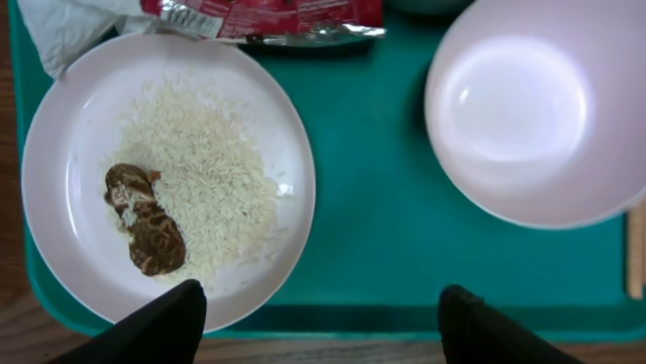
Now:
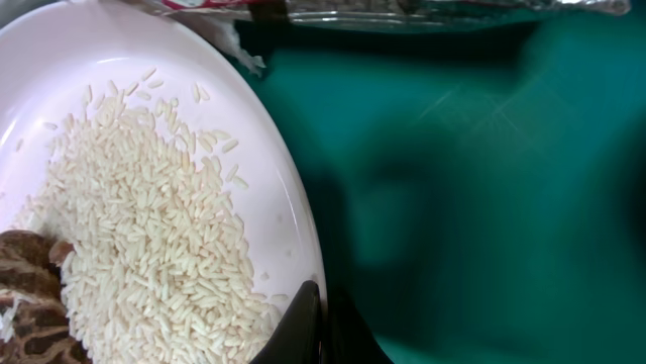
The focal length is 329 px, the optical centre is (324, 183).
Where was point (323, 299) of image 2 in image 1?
on the gripper
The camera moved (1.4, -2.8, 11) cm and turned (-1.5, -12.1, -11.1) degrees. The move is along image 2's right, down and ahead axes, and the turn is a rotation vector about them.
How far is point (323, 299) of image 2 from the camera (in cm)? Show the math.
Same point in image 1: it moves with the camera, so can't triangulate
Depth by eye ≈ 8.9 cm
